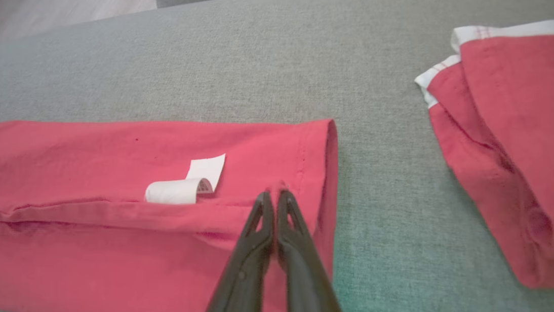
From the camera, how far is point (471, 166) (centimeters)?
12.9
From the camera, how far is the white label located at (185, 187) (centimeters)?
13.4
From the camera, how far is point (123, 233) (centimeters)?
15.3
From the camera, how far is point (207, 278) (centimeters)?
13.1
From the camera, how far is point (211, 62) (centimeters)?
23.1
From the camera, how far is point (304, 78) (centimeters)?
20.2
